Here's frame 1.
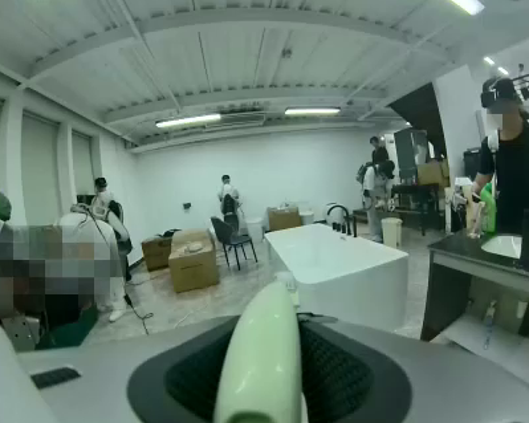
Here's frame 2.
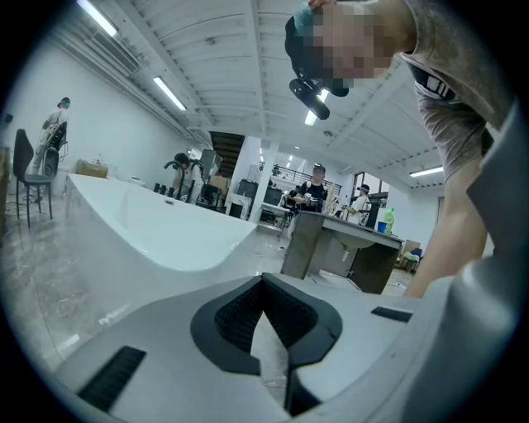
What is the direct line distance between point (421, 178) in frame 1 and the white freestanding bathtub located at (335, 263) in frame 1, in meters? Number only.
2.79
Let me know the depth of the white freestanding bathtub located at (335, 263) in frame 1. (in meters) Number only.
1.90
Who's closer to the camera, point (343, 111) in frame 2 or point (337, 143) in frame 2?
point (343, 111) in frame 2
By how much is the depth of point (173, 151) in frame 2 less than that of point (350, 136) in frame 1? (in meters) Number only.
1.43
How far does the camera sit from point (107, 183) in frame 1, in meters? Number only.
2.74
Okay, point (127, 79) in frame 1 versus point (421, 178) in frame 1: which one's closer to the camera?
point (127, 79) in frame 1
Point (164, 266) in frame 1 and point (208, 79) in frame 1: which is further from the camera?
point (164, 266) in frame 1
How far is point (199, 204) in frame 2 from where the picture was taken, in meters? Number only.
3.11
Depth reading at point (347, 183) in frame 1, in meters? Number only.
5.22
